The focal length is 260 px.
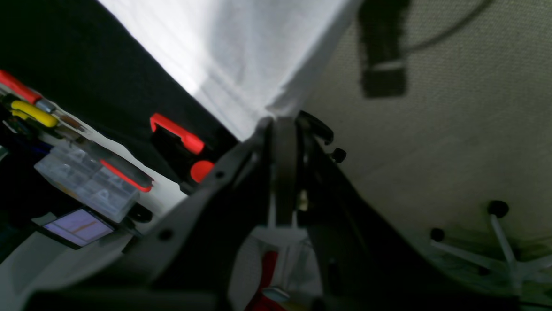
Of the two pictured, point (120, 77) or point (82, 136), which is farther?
point (82, 136)

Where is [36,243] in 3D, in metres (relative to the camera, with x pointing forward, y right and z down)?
(1.403, -1.307, 0.479)

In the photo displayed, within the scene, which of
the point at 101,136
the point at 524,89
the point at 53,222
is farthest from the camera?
the point at 53,222

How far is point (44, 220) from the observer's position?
101.3 cm

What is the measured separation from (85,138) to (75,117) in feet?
0.16

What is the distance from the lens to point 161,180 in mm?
394

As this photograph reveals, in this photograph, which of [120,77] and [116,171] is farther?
[116,171]

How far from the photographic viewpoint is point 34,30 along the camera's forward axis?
22.8 cm

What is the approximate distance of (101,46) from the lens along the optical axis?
20.0 cm

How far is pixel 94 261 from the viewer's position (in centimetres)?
147.0

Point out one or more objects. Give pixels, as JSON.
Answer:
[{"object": "shirt", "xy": [238, 44]}]

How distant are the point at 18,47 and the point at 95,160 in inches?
8.10

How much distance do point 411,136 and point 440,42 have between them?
315 mm

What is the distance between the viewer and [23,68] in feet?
1.00

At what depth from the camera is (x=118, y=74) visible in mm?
221

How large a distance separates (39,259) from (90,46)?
70.26 inches

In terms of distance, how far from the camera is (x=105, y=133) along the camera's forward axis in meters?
0.35

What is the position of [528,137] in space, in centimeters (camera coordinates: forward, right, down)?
(67.8, 69.7, -5.0)
